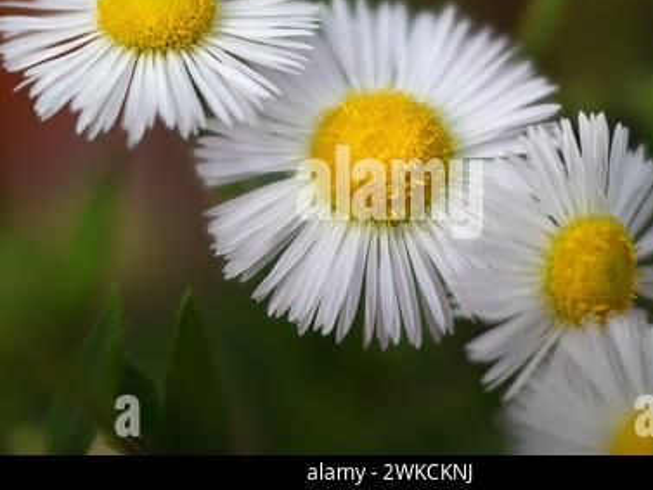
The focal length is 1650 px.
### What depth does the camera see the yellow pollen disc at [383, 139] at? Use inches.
3.8

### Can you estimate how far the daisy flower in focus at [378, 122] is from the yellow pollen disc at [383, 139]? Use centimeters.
0.2

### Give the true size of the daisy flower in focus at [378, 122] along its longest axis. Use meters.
0.021

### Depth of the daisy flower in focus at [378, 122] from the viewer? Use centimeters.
9.8

